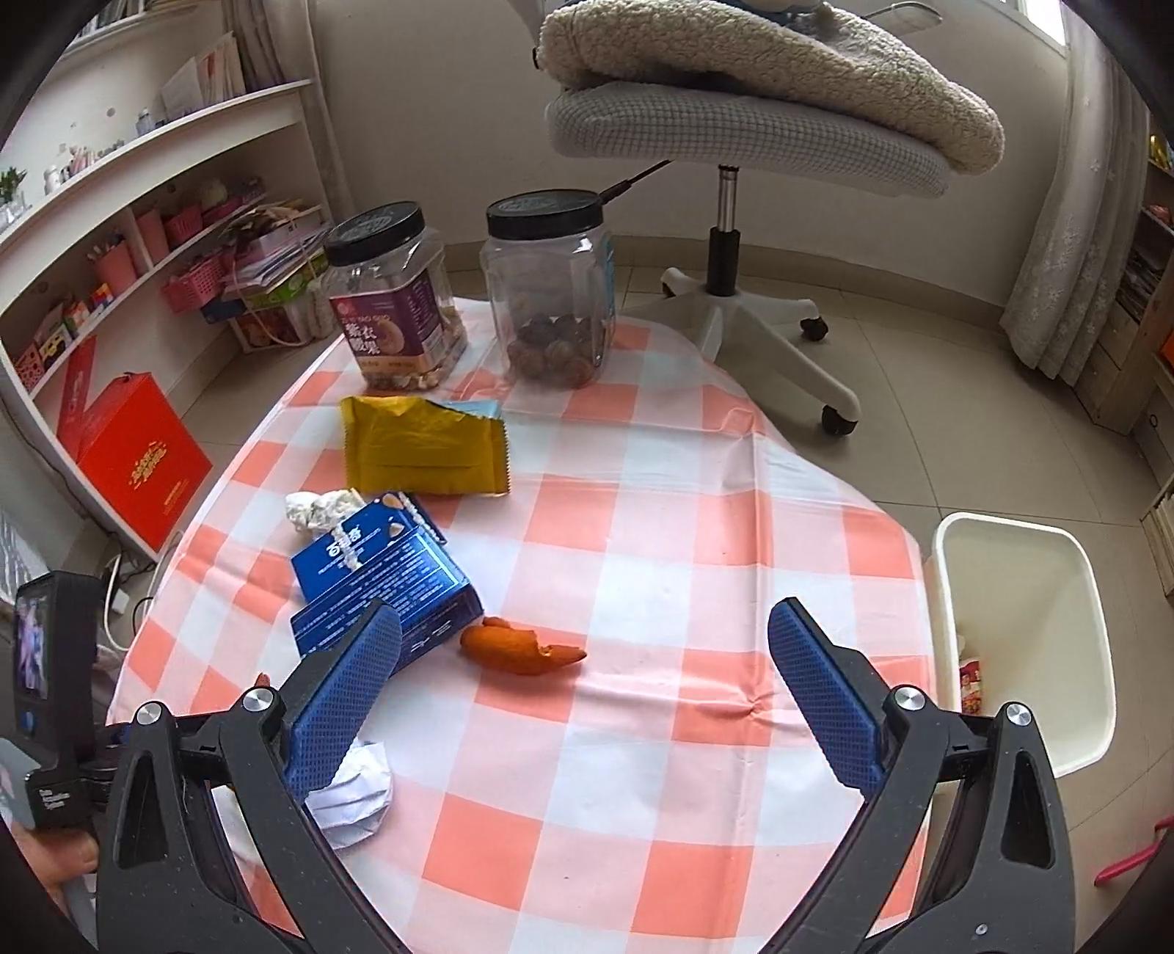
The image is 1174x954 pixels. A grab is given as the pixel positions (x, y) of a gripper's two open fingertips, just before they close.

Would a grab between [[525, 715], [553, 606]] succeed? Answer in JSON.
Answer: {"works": true}

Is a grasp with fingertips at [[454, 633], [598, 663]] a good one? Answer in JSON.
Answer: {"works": false, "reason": "blocked"}

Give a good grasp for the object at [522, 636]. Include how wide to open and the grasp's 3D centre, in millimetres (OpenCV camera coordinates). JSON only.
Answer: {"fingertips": [[514, 692], [528, 621]], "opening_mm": 44, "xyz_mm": [-37, 98, 238]}

